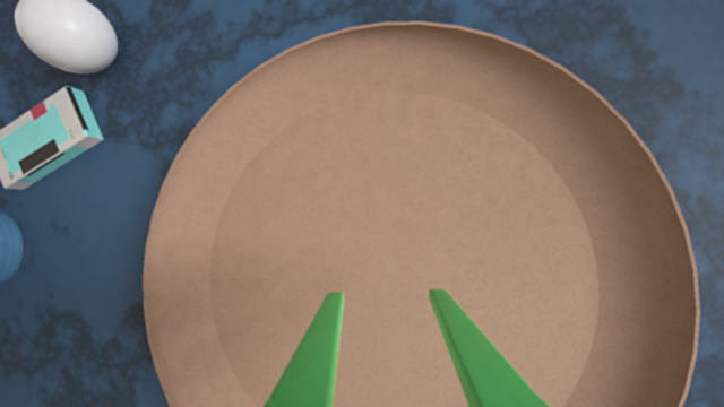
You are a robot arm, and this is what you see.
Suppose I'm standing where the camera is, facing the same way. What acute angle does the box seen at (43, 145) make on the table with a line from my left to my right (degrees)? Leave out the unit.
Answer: 27
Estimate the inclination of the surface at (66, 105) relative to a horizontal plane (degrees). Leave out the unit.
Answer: 1
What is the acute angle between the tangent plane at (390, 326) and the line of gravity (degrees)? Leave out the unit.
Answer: 90
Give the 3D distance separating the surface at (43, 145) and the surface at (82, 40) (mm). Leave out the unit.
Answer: 76
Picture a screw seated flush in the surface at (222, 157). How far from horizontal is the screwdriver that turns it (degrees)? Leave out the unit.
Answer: 68
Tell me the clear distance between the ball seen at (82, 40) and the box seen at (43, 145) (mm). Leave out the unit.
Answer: 11
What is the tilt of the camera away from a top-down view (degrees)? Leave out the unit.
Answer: 9
